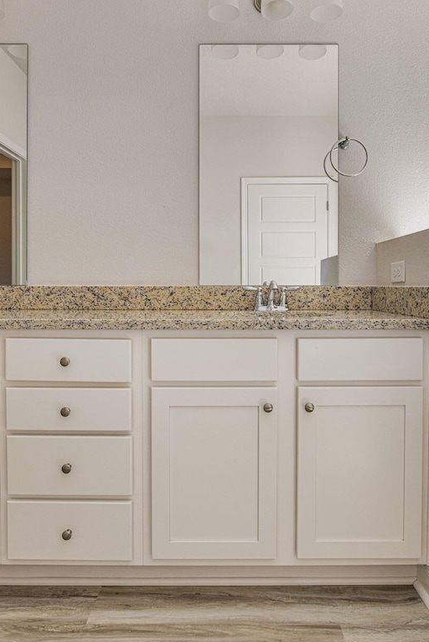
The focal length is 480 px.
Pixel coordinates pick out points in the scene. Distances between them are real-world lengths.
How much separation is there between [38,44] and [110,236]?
0.85 meters

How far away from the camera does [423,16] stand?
76.9 inches

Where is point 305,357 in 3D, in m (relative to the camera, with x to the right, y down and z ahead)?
(0.28, 0.11, 1.50)

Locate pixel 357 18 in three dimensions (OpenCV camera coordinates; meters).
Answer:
(0.59, -1.25, 1.95)

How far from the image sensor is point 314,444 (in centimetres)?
151

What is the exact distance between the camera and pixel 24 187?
1974 mm

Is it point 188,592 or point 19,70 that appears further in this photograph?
point 19,70

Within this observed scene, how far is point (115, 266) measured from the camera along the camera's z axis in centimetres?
201

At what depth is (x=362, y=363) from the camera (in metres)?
1.49

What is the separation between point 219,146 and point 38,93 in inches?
30.8

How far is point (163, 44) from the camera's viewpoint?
1.94 meters

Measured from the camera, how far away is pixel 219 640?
4.53ft

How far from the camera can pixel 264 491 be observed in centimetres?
152

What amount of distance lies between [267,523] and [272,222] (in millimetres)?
1116

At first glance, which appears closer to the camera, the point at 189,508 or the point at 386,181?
the point at 189,508

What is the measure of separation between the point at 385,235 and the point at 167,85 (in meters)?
1.10

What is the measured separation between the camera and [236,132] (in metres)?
1.96

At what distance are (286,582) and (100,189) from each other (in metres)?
1.60

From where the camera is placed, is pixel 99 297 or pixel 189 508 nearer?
pixel 189 508

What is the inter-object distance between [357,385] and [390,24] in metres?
1.52

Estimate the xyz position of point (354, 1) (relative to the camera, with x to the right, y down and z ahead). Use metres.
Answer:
(0.58, -1.32, 1.94)
